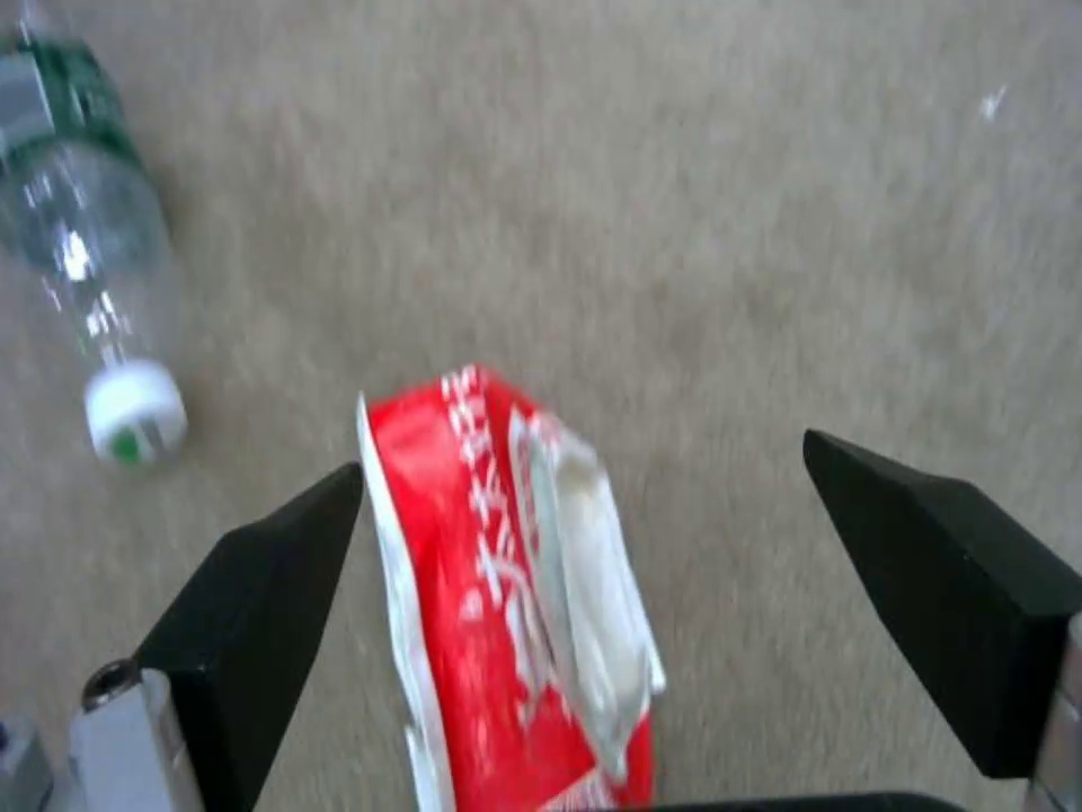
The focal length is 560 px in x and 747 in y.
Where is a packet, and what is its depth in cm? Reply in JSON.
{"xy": [513, 588], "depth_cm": 20.5}
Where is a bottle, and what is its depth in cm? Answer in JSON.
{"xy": [80, 248], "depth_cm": 23.5}
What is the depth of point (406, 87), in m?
0.33
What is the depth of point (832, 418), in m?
0.26
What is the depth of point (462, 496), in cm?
21.8
